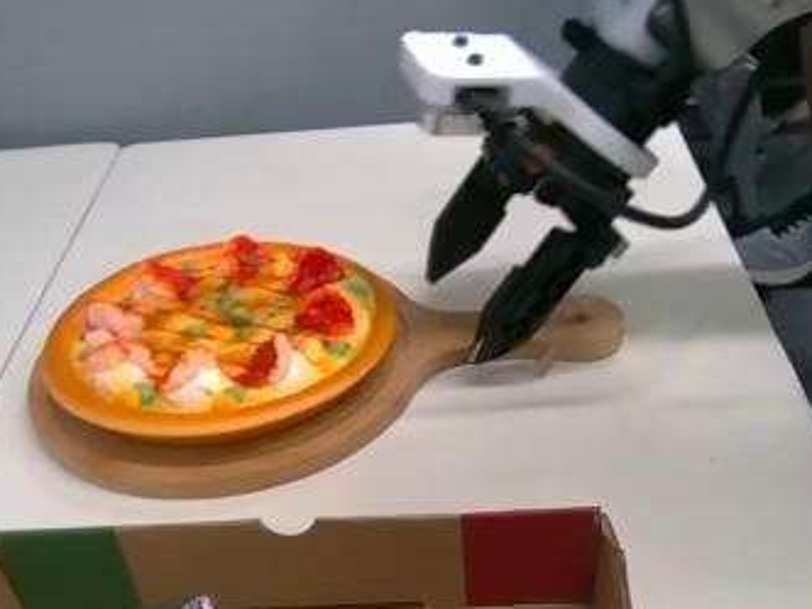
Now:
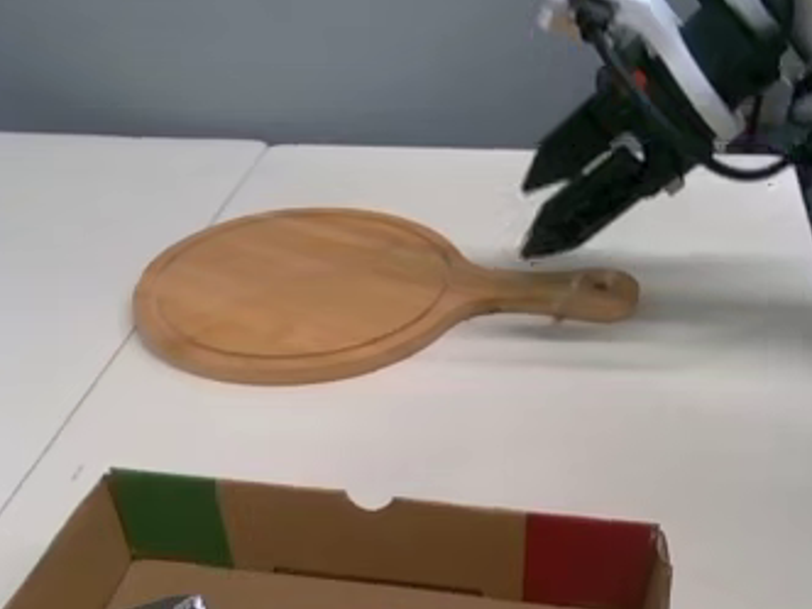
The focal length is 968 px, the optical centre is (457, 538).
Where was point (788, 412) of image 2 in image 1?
[703, 364]
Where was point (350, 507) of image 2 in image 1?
[268, 534]
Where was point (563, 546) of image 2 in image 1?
[504, 543]
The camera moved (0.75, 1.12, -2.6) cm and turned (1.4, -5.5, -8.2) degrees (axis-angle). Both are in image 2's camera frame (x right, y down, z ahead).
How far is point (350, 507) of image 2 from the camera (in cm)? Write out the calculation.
Match in image 1: (268, 534)
Lens distortion: small
With the camera's turn undone = (268, 534) rotated by (-1.4, 5.5, 8.2) degrees = (363, 538)
Shift in y = 538 - 507 = 31 px
Pixels from centre = 538 - 538 = 0 px
Depth = (focal length · move down - pixels from centre · move ahead) / shift = (968 · 1.12 - 0 · (-2.6)) / 31 = (1084.16 - 0) / 31 = 1084.16 / 31 = 35.0 cm
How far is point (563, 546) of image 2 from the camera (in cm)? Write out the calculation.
Match in image 1: (504, 543)
Lens distortion: small
With the camera's turn undone = (504, 543) rotated by (-1.4, 5.5, 8.2) degrees = (595, 580)
Shift in y = 580 - 546 = 34 px
Pixels from centre = 580 - 538 = 42 px
Depth = (focal length · move down - pixels from centre · move ahead) / shift = (968 · 1.12 - 42 · (-2.6)) / 34 = (1084.16 - (-109.2)) / 34 = 1193.36 / 34 = 35.1 cm
